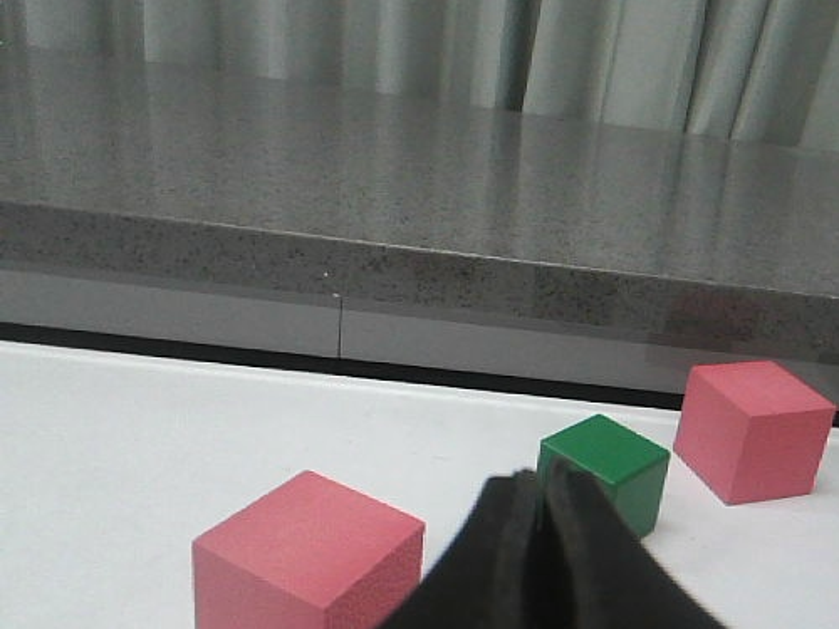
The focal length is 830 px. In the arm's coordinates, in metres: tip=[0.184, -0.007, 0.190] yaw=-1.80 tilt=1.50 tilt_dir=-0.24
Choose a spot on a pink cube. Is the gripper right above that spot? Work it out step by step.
Pink cube: at (299, 574)
Spot straight below the gripper: below the image
Error right in the image ≈ -0.068 m
Error up in the image ≈ 0.140 m
Image right, in the arm's axes = (cos(yaw), sin(yaw)) = (cos(-1.80), sin(-1.80)) = (-0.227, -0.974)
Image up, in the arm's axes = (-sin(yaw), cos(yaw)) = (0.974, -0.227)
Move = error right · image right + error up · image up = -0.068 · (-0.227, -0.974) + 0.140 · (0.974, -0.227) = (0.152, 0.034) m
Target = tip + move = (0.184, -0.007) + (0.152, 0.034) = (0.336, 0.027) m
Distance to move = √(0.152² + 0.034²) = 0.156 m
Lined up (within 0.02 m)? 0.156 ≥ 0.02, so no
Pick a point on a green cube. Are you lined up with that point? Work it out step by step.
Green cube: at (628, 465)
Spot straight below the gripper: below the image
Error right in the image ≈ 0.064 m
Error up in the image ≈ 0.249 m
Image right, in the arm's axes = (cos(yaw), sin(yaw)) = (cos(-1.80), sin(-1.80)) = (-0.227, -0.974)
Image up, in the arm's axes = (-sin(yaw), cos(yaw)) = (0.974, -0.227)
Move = error right · image right + error up · image up = 0.064 · (-0.227, -0.974) + 0.249 · (0.974, -0.227) = (0.228, -0.119) m
Target = tip + move = (0.184, -0.007) + (0.228, -0.119) = (0.412, -0.126) m
Distance to move = √(0.228² + (-0.119)²) = 0.257 m
Lined up (within 0.02 m)? 0.257 ≥ 0.02, so no
